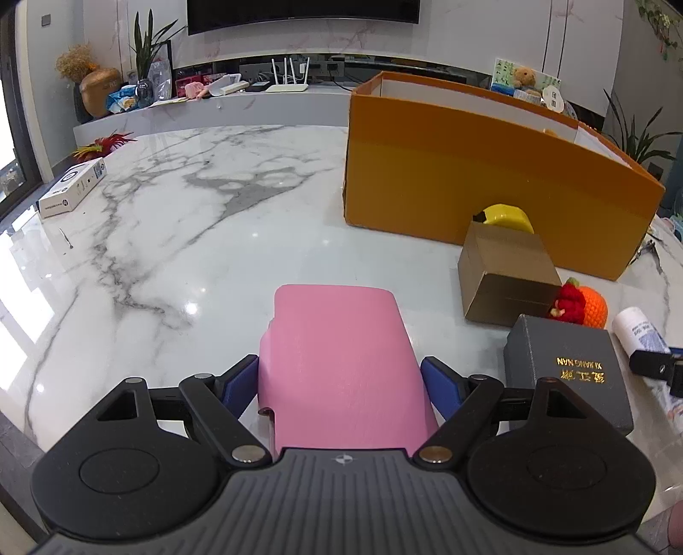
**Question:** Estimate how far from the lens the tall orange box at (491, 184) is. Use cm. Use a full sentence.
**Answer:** The estimated depth of the tall orange box at (491, 184) from the camera is 20.4 centimetres.

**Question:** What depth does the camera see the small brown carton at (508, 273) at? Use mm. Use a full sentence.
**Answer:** The camera sees the small brown carton at (508, 273) at a depth of 158 millimetres.

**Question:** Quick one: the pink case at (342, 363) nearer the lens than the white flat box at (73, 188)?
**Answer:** Yep.

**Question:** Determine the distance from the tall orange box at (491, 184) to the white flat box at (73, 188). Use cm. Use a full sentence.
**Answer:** From the tall orange box at (491, 184) to the white flat box at (73, 188) it is 49.3 centimetres.

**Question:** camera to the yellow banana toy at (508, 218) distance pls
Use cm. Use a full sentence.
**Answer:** From the viewpoint of this photo, the yellow banana toy at (508, 218) is 19.4 centimetres away.

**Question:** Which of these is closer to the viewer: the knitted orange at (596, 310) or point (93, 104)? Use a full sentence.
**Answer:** Out of the knitted orange at (596, 310) and point (93, 104), closest to the camera is the knitted orange at (596, 310).

